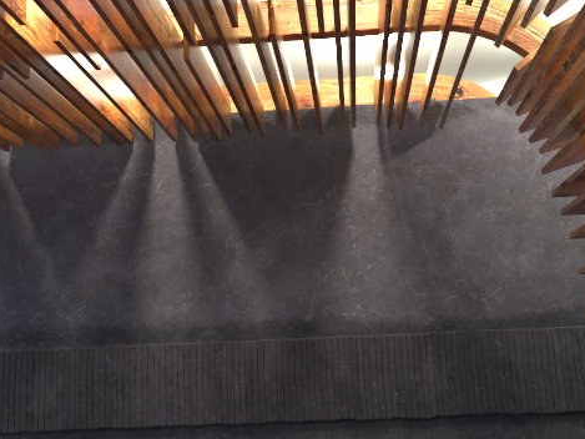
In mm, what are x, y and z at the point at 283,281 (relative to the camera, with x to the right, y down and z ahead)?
(-55, 351, 6729)

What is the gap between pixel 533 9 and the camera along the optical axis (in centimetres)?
409

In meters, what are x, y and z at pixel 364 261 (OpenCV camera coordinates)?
(0.42, 0.23, 6.71)

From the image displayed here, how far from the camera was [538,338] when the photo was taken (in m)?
6.59

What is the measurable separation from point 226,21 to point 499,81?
4.21m

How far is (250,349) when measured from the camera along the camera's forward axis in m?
6.67

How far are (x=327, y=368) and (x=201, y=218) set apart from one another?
3.70 ft

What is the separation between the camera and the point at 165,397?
6667mm

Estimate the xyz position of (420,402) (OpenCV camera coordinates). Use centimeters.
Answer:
(71, 99, 659)

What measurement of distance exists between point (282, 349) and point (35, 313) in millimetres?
1494

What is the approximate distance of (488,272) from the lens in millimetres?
6668

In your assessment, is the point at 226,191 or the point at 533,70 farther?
the point at 226,191

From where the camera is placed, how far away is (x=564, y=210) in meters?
5.24

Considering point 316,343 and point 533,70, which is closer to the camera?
point 533,70

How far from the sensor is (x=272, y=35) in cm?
458

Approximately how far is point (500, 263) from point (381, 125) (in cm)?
106

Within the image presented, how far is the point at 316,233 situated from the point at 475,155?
107 cm

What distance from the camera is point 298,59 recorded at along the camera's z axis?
24.5 ft

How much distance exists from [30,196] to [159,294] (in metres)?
1.01

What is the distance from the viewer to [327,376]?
261 inches

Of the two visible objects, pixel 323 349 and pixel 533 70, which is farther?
pixel 323 349
